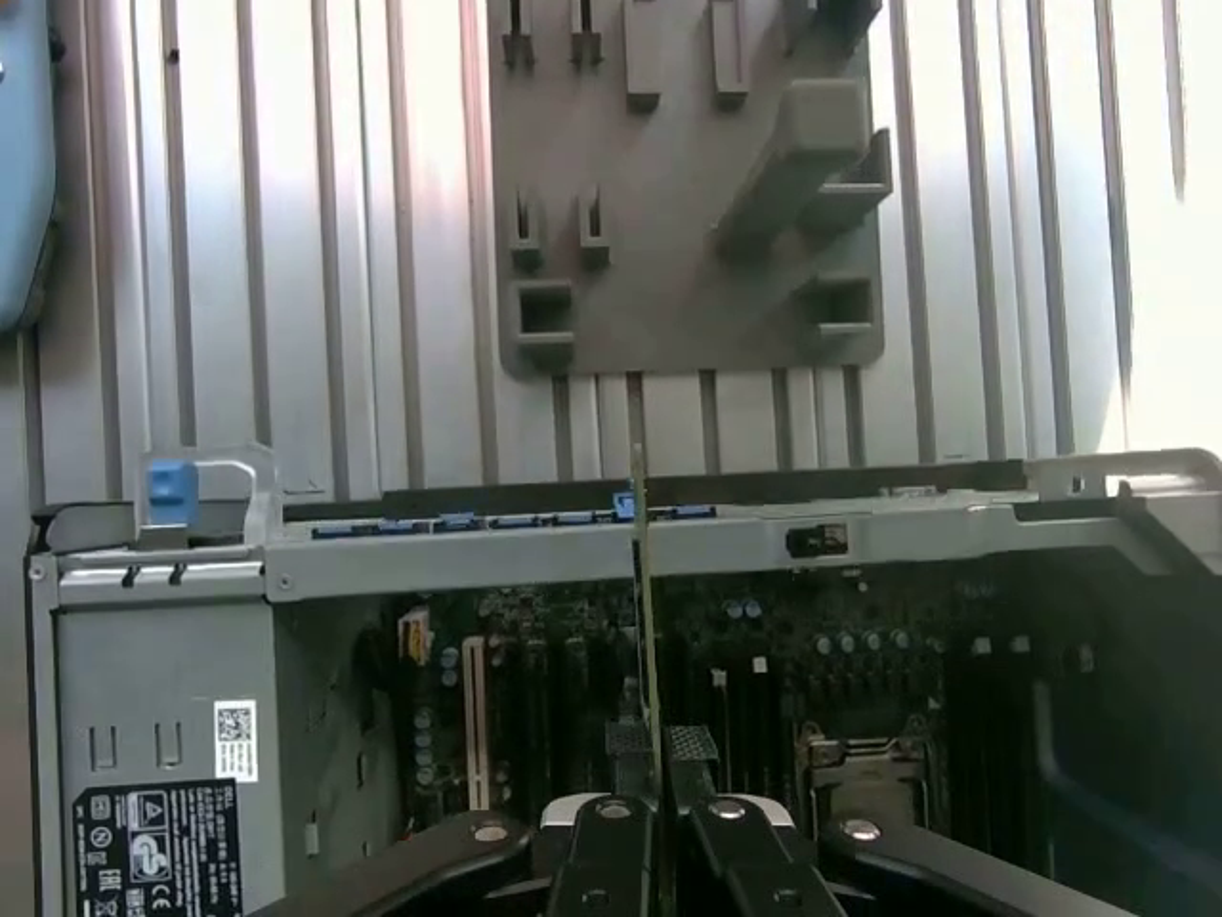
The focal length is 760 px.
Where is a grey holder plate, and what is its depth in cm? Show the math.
Position in the image: (663, 138)
Edges: (497, 188), (888, 178)
Size in the image = sqrt((888 - 497)^2 + (188 - 178)^2) = 391 px
True size: about 20.0 cm
Distance from the camera = focal length * true size / size in the image = 760 * 20.0 / 391 = 38.9 cm
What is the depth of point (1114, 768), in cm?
34.1
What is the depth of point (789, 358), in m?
0.408
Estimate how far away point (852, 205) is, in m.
0.387
